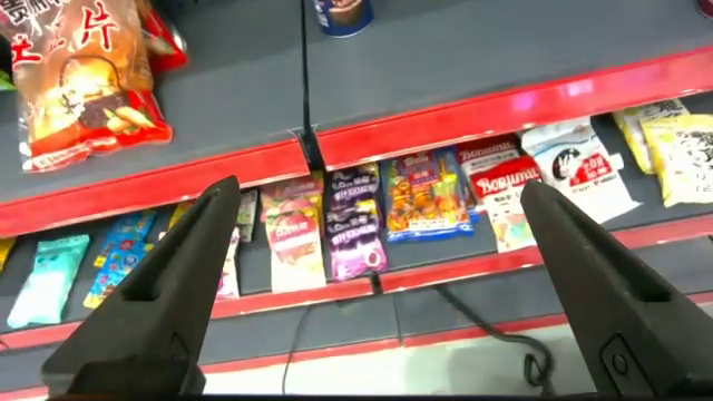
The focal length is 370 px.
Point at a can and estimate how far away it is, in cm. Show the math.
Location: (340, 20)
Endpoints: (318, 18), (372, 18)
Span in pixels = 372 - 318 = 54 px
Actual span ≈ 6.1 cm
Distance = focal length * actual span / span in pixels = 370 * 6.1 / 54 = 41.8 cm
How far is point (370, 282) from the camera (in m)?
0.688
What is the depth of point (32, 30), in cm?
38.6
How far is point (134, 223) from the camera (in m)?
0.869
